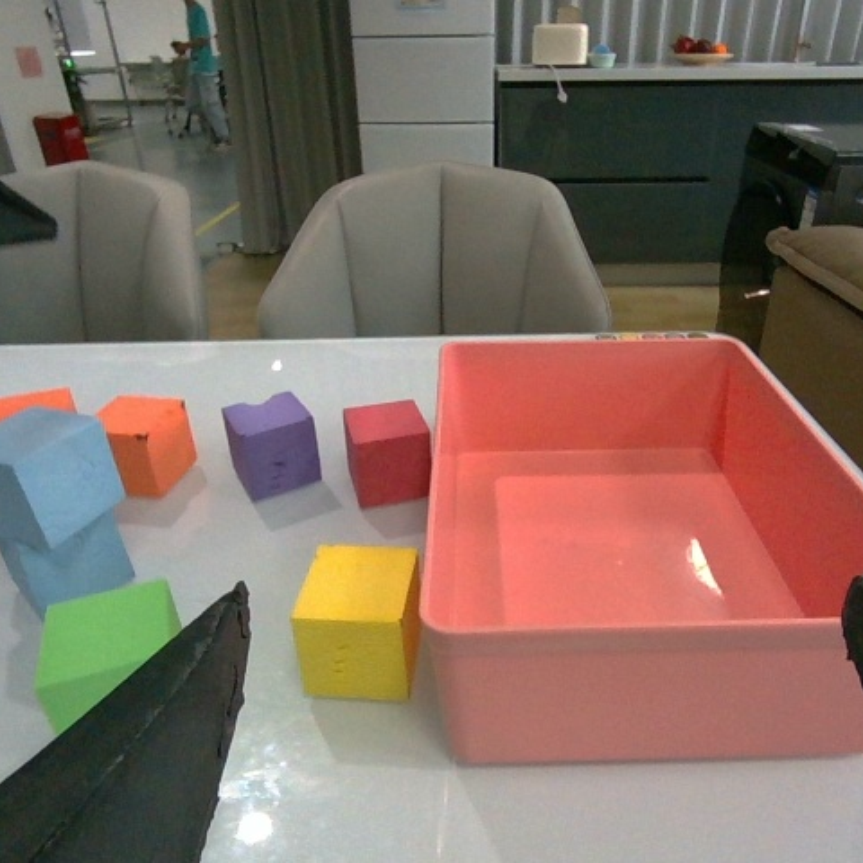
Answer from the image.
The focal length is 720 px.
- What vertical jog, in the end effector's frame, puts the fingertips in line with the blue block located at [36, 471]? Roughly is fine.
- 0.15 m down
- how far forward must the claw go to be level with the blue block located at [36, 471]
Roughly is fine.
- Around 0.26 m
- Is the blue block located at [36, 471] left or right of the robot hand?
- Left
